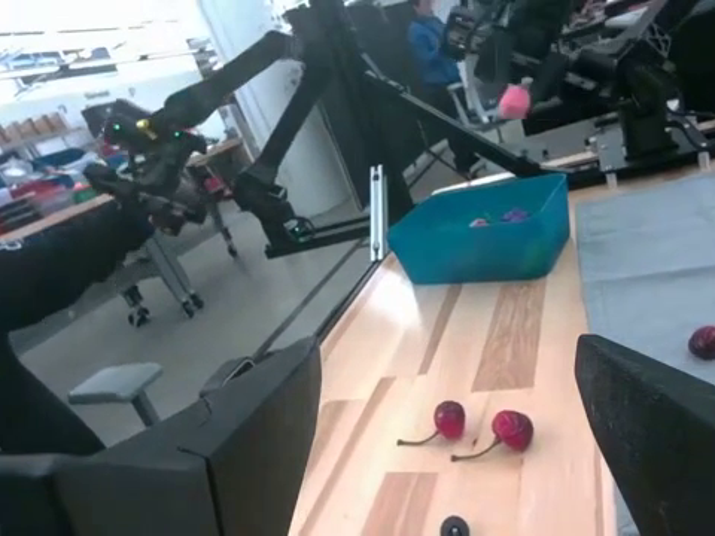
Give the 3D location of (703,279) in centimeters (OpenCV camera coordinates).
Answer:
(27.5, 0.9, 35.7)

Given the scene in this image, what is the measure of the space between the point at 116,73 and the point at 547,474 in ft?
16.157

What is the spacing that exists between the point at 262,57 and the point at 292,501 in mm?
704

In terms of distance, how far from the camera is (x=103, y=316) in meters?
4.424

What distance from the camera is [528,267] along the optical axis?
463 mm

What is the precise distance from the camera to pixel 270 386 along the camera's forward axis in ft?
0.264

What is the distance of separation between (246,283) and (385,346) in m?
3.400

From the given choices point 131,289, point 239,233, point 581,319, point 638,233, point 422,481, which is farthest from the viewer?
point 239,233

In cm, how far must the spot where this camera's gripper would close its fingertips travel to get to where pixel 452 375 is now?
28.6

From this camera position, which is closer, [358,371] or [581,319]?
[581,319]

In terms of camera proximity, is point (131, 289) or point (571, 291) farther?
point (131, 289)

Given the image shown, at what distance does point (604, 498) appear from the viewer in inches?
9.31

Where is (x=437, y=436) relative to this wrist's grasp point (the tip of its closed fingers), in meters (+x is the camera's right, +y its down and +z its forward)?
(0.034, 0.096, 0.218)

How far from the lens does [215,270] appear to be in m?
4.435

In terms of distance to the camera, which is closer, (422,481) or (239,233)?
(422,481)

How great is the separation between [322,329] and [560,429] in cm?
31.2

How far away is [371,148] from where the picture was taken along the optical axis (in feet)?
2.368

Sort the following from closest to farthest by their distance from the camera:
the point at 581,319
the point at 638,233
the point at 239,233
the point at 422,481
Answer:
the point at 422,481
the point at 581,319
the point at 638,233
the point at 239,233

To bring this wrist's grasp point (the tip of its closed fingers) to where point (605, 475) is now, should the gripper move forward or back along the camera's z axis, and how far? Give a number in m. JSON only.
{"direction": "forward", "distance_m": 0.139}

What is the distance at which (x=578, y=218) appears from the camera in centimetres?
55.2

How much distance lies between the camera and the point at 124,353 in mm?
3350

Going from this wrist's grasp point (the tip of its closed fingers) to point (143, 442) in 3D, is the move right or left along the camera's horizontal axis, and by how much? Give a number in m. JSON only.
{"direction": "left", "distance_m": 0.048}

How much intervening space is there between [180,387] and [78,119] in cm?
292.0

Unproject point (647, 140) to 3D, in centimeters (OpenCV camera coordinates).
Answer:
(37.1, -16.4, 58.5)

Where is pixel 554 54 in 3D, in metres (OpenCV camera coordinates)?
(0.204, -0.221, 0.480)

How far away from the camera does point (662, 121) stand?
56.6 centimetres

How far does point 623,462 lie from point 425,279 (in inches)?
18.34
